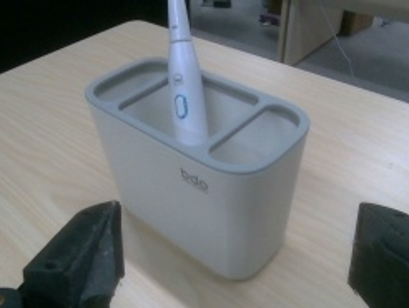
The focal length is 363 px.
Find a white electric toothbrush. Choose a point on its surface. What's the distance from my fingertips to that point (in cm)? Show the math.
Where the fingertips would meet: at (232, 220), depth ≈ 11.2 cm
White electric toothbrush: at (183, 75), depth ≈ 24.3 cm
Ahead = object depth - fingertip depth = 24.3 - 11.2 = 13.1 cm
Right of the fingertips ≈ -2.2 cm
Down from the fingertips ≈ -9.0 cm
Straight-line distance = √(ahead² + right² + down²) = √(13.1² + (-2.2)² + (-9.0)²) = 16.0 cm
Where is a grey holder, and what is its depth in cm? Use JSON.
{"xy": [202, 179], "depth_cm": 20.1}
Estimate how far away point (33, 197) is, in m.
0.34
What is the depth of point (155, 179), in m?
0.24
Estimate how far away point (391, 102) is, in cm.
43.0
